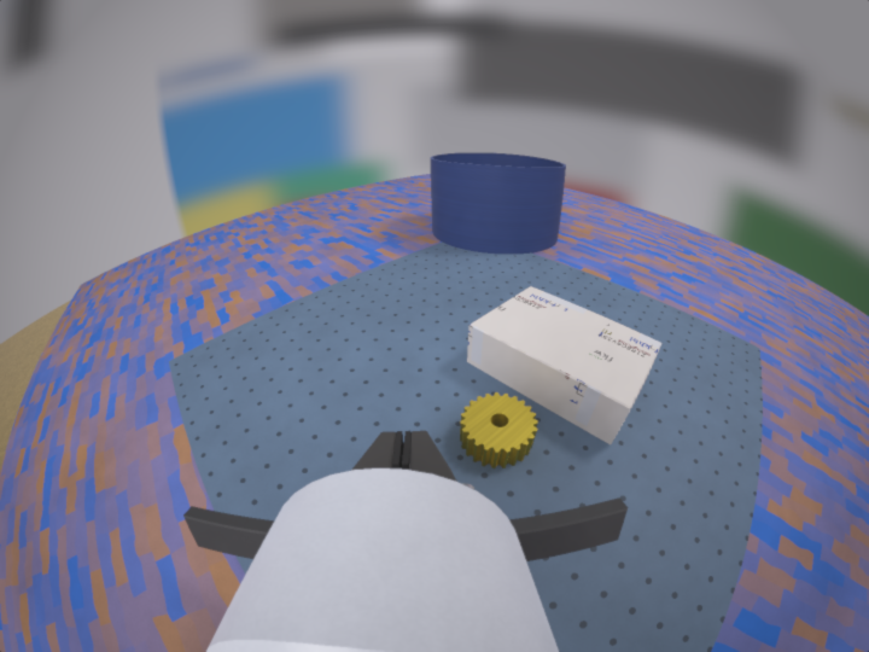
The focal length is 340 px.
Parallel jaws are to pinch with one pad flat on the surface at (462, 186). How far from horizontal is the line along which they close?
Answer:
0°
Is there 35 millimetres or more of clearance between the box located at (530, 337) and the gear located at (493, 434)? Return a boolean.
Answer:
false
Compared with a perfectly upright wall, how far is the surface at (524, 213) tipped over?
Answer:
0°
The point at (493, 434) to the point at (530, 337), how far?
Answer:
67 millimetres
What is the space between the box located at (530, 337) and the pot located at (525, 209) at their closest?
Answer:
143 millimetres
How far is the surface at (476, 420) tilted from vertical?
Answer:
90°
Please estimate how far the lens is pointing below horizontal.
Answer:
34°
